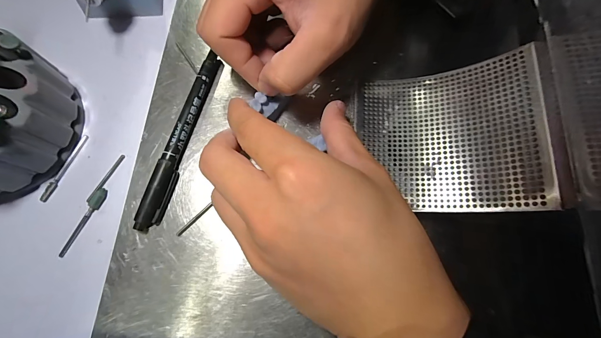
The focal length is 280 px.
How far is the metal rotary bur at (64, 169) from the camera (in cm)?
19.3
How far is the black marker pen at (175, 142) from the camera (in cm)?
19.6
